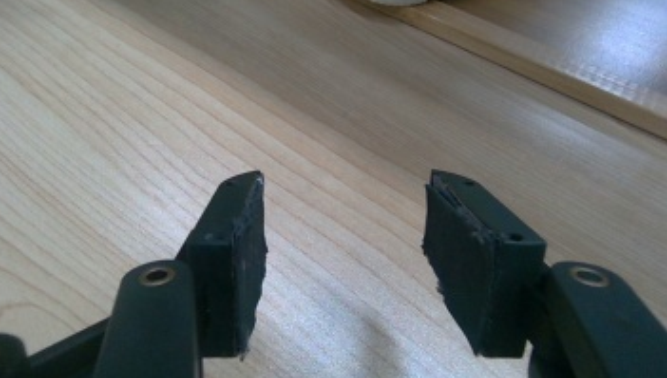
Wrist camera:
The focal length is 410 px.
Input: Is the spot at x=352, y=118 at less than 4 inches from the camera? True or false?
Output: false
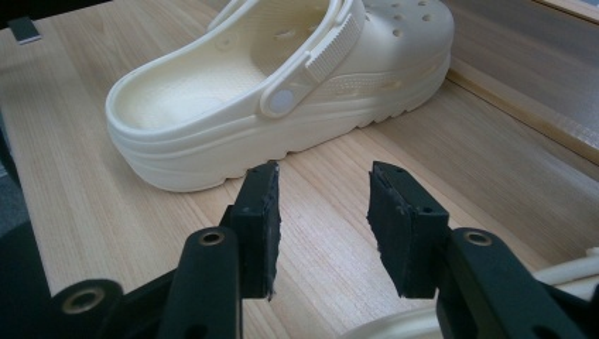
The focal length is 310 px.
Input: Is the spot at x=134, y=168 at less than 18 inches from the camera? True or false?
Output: true
